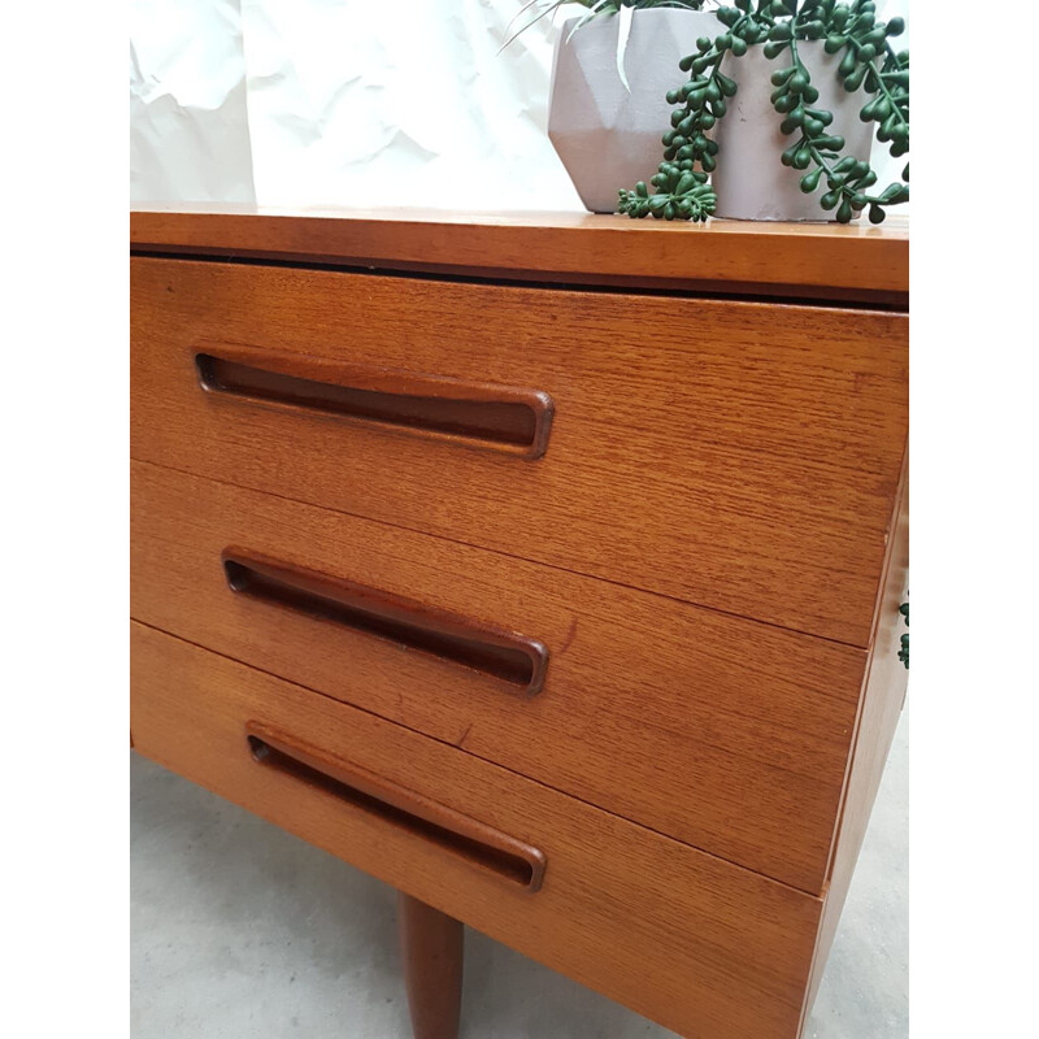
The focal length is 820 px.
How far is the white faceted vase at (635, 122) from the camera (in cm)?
56.1
